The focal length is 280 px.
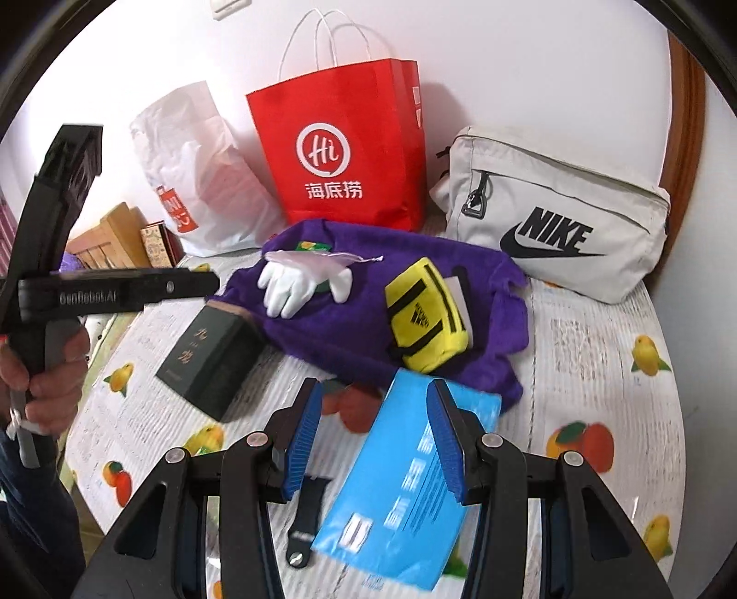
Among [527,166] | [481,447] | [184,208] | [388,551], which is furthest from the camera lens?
[184,208]

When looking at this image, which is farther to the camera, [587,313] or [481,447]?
[587,313]

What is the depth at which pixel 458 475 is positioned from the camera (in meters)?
0.069

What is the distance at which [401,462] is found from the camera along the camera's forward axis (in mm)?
170

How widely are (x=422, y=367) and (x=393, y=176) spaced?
9.76 inches

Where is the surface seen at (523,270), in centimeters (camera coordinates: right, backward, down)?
(19.8, -33.6, -5.7)

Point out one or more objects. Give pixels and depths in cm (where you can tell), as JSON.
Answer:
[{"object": "white glove", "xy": [294, 284], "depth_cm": 32.5}, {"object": "thin mesh drawstring pouch", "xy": [317, 261]}, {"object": "black strap", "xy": [308, 521], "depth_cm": 19.1}, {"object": "purple towel", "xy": [369, 314], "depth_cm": 33.3}, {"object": "fruit-print tablecloth", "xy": [599, 369], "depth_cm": 23.9}, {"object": "blue packet", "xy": [415, 489], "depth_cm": 15.6}]

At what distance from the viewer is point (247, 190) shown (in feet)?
1.357

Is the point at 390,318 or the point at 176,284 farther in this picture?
the point at 390,318

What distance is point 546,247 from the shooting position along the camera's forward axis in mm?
297

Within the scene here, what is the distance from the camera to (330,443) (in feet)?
0.794

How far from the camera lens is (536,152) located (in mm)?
262

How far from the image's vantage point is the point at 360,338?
0.312 m

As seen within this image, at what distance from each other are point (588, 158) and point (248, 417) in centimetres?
50.9

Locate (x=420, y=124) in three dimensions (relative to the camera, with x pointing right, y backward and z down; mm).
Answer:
(69, -351, -282)

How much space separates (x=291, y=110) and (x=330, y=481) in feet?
1.440

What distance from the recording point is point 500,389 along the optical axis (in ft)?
0.743

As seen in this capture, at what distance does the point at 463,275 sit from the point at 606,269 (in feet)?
0.651
